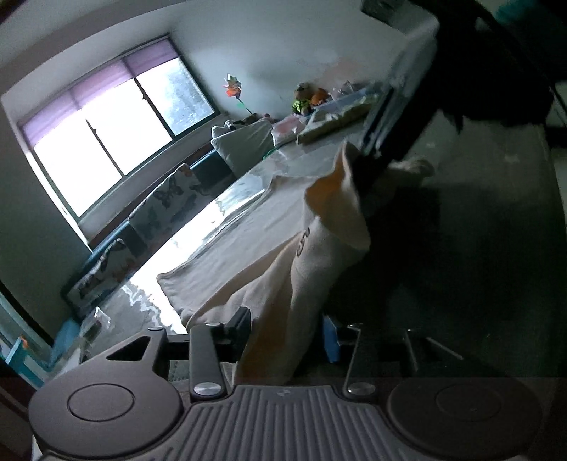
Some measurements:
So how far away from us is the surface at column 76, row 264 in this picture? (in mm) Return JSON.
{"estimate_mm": 1522}
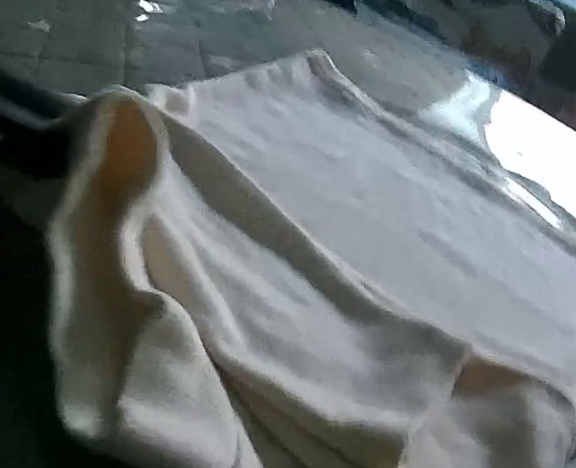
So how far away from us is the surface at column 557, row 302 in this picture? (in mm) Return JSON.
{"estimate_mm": 327}
